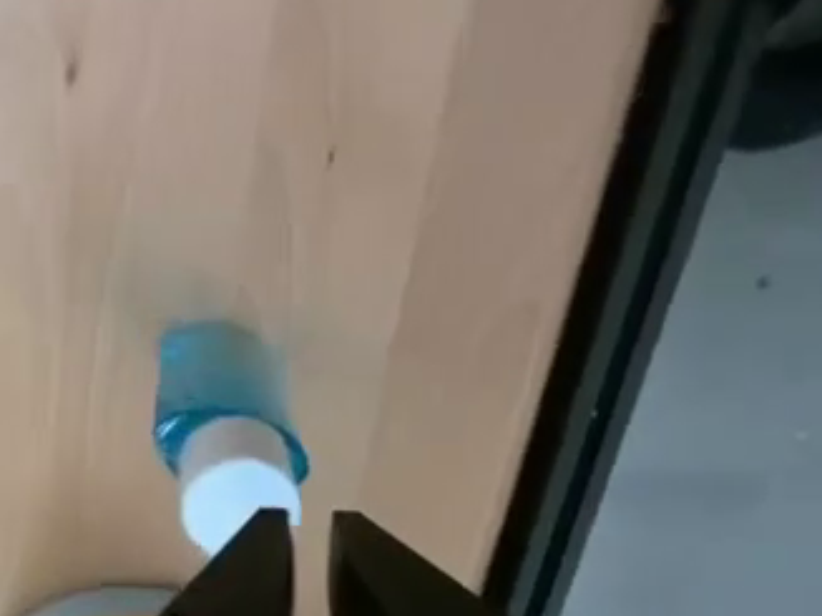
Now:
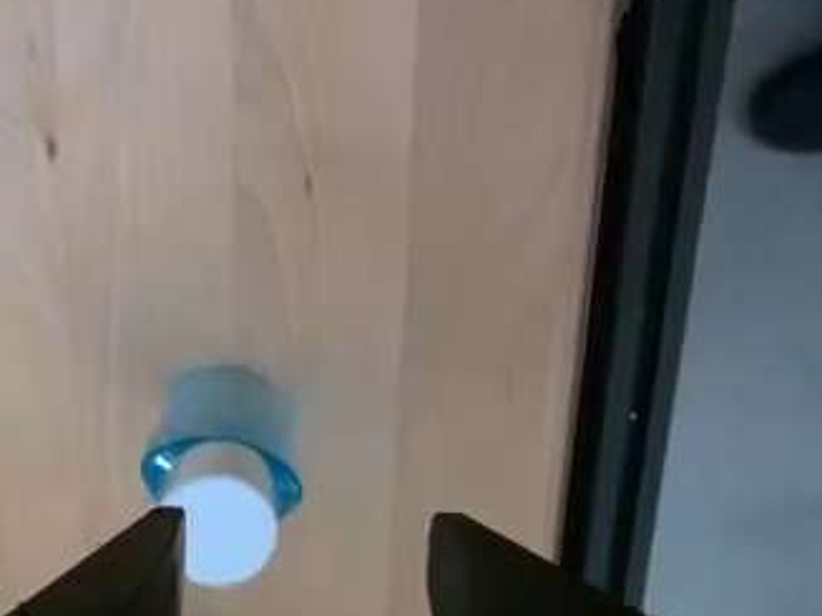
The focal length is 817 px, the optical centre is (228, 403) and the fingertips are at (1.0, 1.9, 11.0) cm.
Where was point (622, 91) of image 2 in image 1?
[642, 102]
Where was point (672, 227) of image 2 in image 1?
[666, 242]
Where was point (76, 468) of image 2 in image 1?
[55, 403]
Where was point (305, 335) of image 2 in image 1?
[306, 304]
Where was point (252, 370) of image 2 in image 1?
[247, 330]
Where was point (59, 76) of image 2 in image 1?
out of view
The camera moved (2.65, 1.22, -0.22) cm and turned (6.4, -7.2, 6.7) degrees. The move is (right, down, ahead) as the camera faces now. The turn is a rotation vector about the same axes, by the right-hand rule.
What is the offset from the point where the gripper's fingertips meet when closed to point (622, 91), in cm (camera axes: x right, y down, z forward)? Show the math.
Same point in image 1: (642, 102)
Lens distortion: small
With the camera's turn undone = (642, 102) rotated by (-6.4, 7.2, -6.7) degrees = (725, 131)
Parallax in x = 725 - 622 = 103 px
Pixels from centre = 725 - 228 = 497 px
Depth = (focal length * move right - pixels from centre * move ahead) / parallax = (817 * 2.65 - 497 * (-0.22)) / 103 = (2165.05 - (-109.34)) / 103 = 2274.39 / 103 = 22.1 cm
Right of the camera: about 10.8 cm
Down from the camera: about -8.5 cm
Offset = (right, down, depth) - fingertips = (10.8, -8.5, 22.1) - (1.0, 1.9, 11.0) = (9.8, -10.4, 11.1) cm
Between the fingers? no
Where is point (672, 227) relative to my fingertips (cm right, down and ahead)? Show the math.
Same point in image 1: (666, 242)
Lens distortion: small
With the camera's turn undone = (666, 242) rotated by (-6.4, 7.2, -6.7) degrees = (779, 267)
Parallax in x = 779 - 672 = 107 px
Pixels from centre = 779 - 228 = 551 px
Depth = (focal length * move right - pixels from centre * move ahead) / parallax = (817 * 2.65 - 551 * (-0.22)) / 107 = (2165.05 - (-121.22)) / 107 = 2286.27 / 107 = 21.4 cm
Right of the camera = (x - centre x) * depth / focal length = (672 - 228) * 21.4 / 817 = 11.6 cm
Down from the camera = (y - centre y) * depth / focal length = (227 - 403) * 21.4 / 817 = -4.6 cm
Offset = (right, down, depth) - fingertips = (11.6, -4.6, 21.4) - (1.0, 1.9, 11.0) = (10.6, -6.5, 10.4) cm
Between the fingers? no
